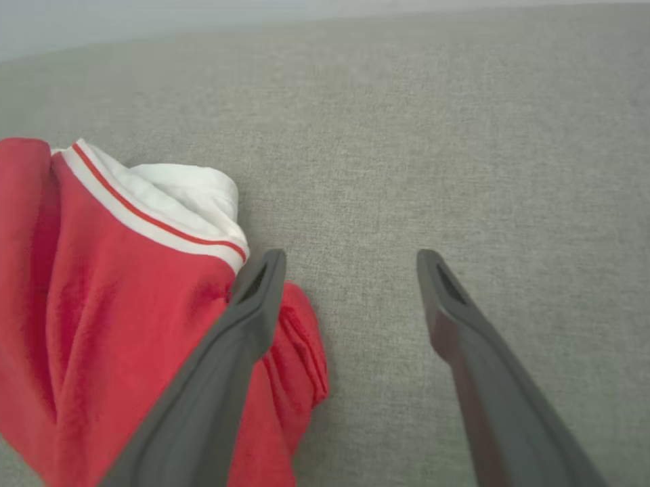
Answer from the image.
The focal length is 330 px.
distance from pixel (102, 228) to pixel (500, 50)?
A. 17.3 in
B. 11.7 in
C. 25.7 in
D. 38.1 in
B.
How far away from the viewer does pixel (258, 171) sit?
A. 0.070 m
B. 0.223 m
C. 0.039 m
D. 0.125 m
B.
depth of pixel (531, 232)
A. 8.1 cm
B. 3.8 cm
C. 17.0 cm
C.
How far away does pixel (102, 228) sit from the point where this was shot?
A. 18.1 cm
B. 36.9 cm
A.
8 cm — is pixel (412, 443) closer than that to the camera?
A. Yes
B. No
B.
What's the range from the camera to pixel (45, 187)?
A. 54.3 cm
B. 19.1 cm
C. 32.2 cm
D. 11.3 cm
B.
